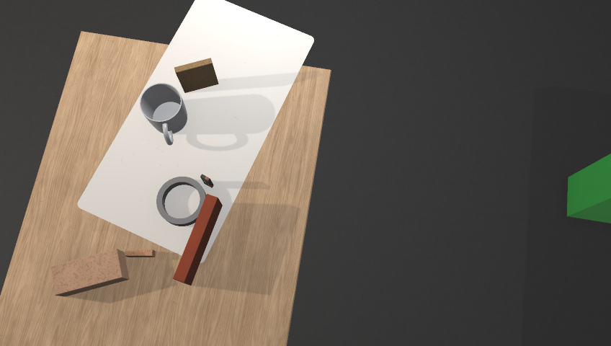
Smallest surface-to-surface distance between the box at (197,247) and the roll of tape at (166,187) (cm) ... 0.6
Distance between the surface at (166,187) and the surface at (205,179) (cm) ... 9.1
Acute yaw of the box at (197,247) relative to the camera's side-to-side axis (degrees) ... 71
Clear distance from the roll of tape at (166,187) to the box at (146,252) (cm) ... 6.2
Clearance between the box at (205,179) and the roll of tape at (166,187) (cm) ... 0.8
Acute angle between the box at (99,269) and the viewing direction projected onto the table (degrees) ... 71
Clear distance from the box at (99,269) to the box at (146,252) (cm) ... 0.6
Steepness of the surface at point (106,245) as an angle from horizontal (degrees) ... 0
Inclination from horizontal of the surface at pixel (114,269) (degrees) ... 0
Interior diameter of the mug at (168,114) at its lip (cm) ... 8.0
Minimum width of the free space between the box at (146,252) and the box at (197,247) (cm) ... 6.6
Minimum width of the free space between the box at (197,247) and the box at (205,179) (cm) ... 2.9
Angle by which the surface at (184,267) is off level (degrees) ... 0
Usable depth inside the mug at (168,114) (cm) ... 8.3
